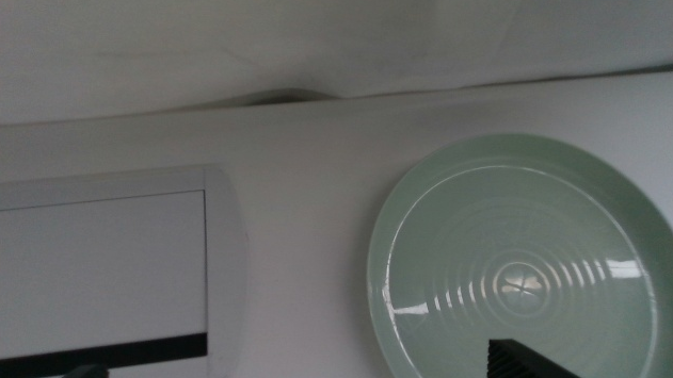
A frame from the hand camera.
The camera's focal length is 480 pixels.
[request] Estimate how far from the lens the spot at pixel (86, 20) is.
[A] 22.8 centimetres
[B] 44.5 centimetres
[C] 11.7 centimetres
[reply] A
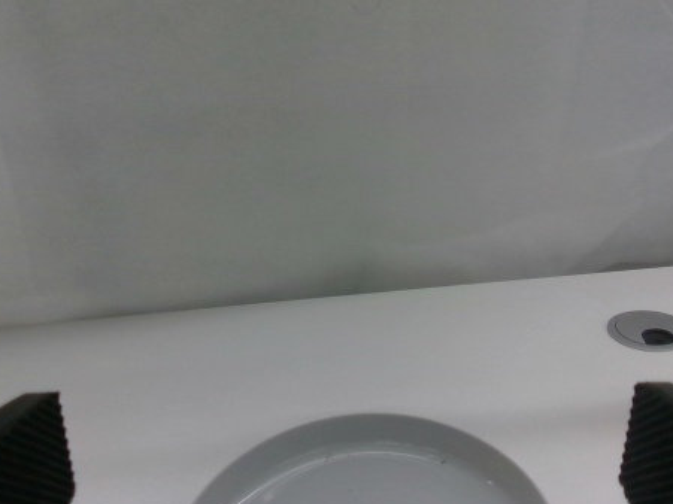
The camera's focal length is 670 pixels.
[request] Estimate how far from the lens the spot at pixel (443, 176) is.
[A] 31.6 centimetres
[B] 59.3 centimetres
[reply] B
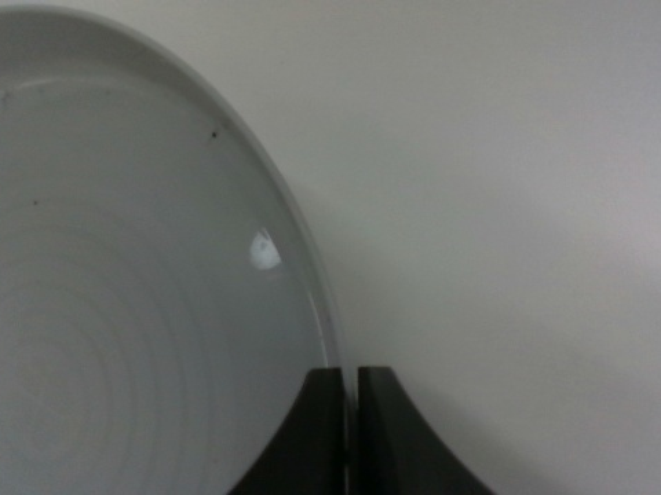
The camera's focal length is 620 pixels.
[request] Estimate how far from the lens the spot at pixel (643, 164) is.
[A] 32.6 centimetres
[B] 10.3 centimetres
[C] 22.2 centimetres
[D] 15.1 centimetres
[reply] D
